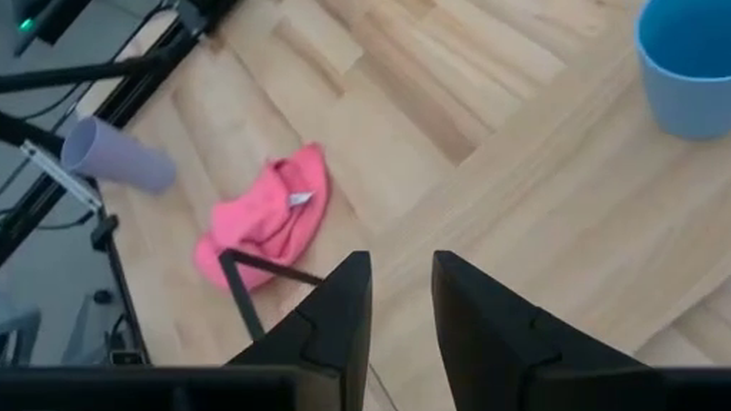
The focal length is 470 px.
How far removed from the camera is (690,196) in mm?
320

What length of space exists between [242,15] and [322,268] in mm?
466

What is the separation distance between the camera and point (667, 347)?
33.4 cm

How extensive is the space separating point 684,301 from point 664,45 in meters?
0.171

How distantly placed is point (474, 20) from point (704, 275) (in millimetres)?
343

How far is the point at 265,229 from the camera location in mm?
519

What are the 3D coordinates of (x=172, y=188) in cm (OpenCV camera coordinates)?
(-28.6, -2.6, 68.4)

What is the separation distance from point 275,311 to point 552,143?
336mm

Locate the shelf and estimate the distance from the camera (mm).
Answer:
(401, 292), 405 mm

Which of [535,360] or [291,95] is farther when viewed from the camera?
[291,95]

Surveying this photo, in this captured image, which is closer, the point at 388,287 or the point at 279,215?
the point at 388,287

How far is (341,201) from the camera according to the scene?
1.712ft

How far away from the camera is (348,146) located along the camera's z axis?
21.35 inches

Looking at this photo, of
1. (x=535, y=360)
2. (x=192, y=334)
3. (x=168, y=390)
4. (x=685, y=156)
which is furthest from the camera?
(x=192, y=334)

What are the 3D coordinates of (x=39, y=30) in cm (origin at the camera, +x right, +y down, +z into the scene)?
(-73.5, -39.4, 101.9)

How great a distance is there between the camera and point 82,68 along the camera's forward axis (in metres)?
0.720

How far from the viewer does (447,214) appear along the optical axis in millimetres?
407

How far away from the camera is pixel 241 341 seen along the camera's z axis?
52.9 centimetres
